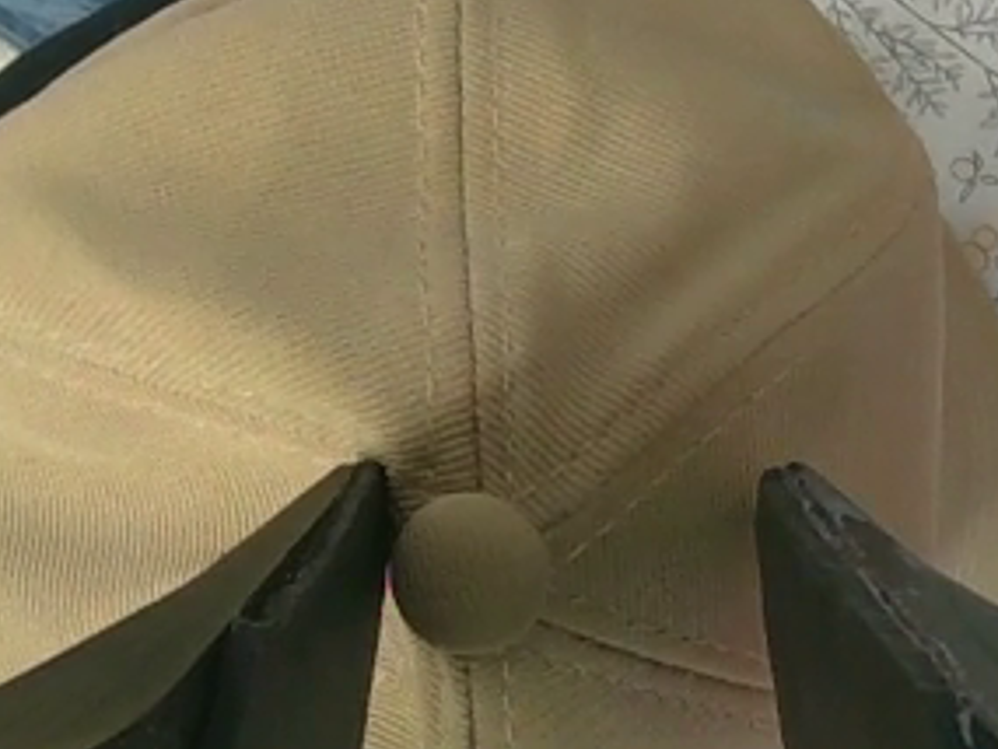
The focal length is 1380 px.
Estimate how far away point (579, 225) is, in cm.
15.8
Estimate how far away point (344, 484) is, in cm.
13.3
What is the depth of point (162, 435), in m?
0.160
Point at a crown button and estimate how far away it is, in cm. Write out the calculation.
Position in the image: (474, 568)
Edge pixels: (411, 516), (527, 632)
Size in the image = sqrt((527 - 411)^2 + (632 - 516)^2) = 164 px
True size: about 1.7 cm
Depth = focal length * true size / size in the image = 1380 * 1.7 / 164 = 14.3 cm
